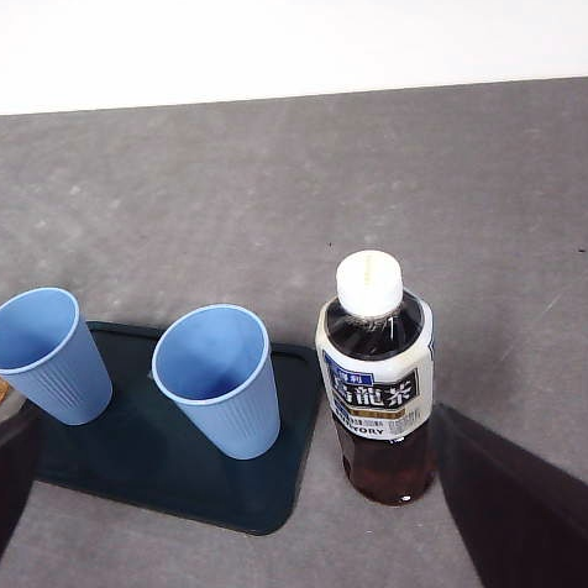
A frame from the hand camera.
For the part of the dark tray located at x=140, y=455 to be kept by the crop, which half of the frame should be trimmed off, right or left?
[A] right
[B] left
A
To set a cup at the far right of the pair in the image, next to which object should it go, the blue cup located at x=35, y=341 or the bottle located at x=376, y=350?
[A] the blue cup
[B] the bottle
B
Suppose the picture is mirrored left-to-right. Is the blue cup then to the left or right of the white cap located at x=369, y=273?
[A] left
[B] right
B
For the longest reach from an image edge to the dark tray located at x=140, y=455, should the arm enter from the right or left edge?
[A] left
[B] right
B
Subtracting the camera distance of the bottle located at x=376, y=350 from that of the blue cup, is the result negative or positive?
[A] positive
[B] negative
A
